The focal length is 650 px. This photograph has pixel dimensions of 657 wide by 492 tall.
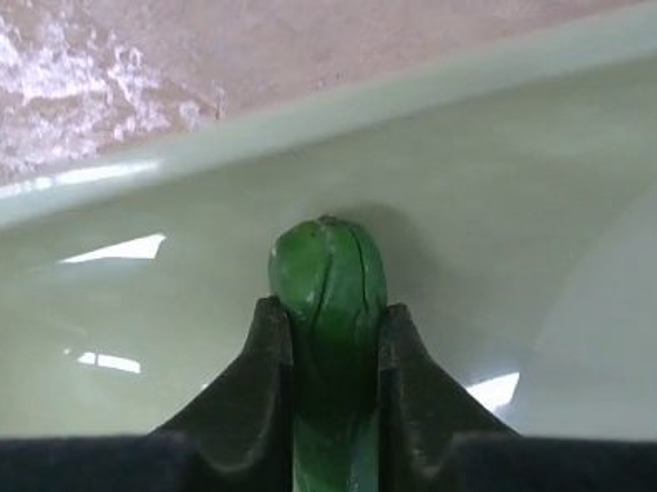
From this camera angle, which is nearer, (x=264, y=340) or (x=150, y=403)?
(x=264, y=340)

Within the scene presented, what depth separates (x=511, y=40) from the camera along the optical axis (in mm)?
148

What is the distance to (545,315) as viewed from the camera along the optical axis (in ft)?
0.53

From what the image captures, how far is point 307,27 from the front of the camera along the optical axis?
15.0 cm

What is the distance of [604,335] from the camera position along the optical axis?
0.16 metres

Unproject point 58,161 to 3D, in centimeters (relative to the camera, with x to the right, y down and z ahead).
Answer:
(-6.5, -2.0, 15.9)

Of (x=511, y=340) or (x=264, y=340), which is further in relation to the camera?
(x=511, y=340)

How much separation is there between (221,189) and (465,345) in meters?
0.07

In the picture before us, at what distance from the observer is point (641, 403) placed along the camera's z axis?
16.7cm

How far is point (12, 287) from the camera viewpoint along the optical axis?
0.17 m

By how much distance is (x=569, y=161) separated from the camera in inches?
6.01

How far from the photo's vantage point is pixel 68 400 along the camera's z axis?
0.17 meters

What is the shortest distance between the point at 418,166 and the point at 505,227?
0.085ft

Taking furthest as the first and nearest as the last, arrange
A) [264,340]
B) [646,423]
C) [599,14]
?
[646,423], [599,14], [264,340]

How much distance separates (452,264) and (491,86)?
0.142 feet

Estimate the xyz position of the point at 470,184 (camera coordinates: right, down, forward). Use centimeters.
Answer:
(3.4, -1.5, 15.5)

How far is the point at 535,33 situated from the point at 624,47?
21 millimetres

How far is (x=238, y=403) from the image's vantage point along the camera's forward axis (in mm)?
89

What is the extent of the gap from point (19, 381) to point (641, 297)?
0.16m

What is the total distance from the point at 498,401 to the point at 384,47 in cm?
9.4

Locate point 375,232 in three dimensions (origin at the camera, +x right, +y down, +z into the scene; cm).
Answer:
(1.2, -0.3, 15.9)

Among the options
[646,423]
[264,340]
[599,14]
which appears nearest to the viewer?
[264,340]
